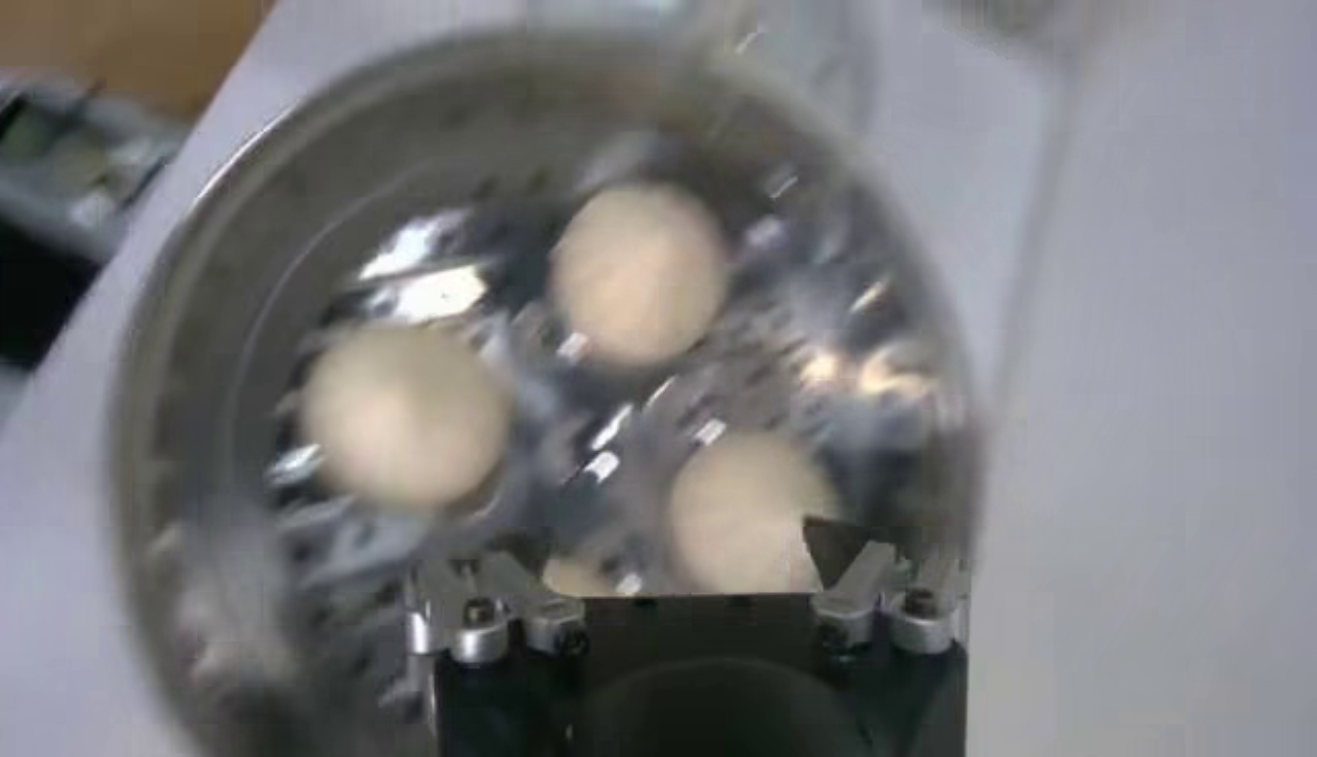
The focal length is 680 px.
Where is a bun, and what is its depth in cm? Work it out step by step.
Position in the image: (748, 511)
Opposite edges: (669, 512), (830, 512)
Size in the image = 830 − 669 = 161 px
Physical size ≈ 6.9 cm
Depth = focal length × physical size / size in the image = 680 × 6.9 / 161 = 29.1 cm
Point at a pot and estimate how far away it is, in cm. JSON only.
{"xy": [206, 309], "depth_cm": 22.7}
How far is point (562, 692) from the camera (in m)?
0.134
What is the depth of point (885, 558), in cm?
18.1
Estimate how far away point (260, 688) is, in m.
0.227
